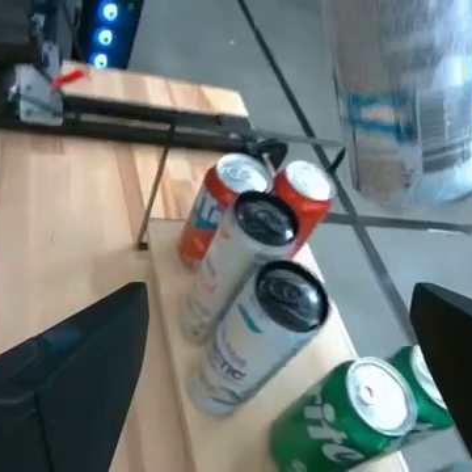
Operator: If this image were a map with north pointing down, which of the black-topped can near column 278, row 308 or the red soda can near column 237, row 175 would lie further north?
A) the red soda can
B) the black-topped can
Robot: B
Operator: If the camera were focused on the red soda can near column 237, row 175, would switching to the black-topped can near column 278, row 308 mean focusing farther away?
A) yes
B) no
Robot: B
